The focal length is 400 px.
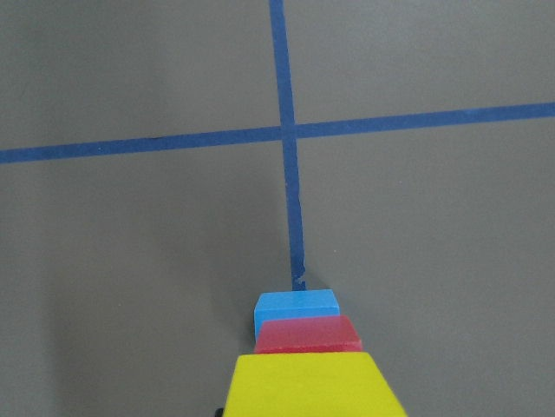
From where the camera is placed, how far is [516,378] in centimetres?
27.4

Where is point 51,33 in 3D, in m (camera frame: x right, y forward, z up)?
(-0.164, 0.291, 0.128)

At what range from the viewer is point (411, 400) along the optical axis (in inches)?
10.97

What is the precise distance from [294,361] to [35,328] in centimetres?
22.7

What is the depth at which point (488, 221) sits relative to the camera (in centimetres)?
27.5

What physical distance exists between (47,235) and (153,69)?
14.3 cm

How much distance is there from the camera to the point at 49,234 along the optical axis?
0.960 feet

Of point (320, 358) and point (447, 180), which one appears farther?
point (447, 180)

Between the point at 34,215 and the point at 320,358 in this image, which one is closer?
the point at 320,358

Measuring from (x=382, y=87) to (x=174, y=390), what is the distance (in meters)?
0.259

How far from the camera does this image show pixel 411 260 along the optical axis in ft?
0.912

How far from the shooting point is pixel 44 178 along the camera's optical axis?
11.51 inches

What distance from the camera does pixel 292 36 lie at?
0.923 ft

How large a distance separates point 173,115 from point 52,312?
168mm

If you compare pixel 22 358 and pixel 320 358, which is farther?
pixel 22 358

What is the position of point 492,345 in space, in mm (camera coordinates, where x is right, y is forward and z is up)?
(147, 275, -92)

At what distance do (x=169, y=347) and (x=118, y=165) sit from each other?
0.135m

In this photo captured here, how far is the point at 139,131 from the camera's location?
28.8 cm

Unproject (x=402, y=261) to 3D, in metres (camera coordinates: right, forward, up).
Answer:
(0.087, 0.278, -0.035)

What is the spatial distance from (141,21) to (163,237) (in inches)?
6.12

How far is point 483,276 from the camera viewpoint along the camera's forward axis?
0.902 ft
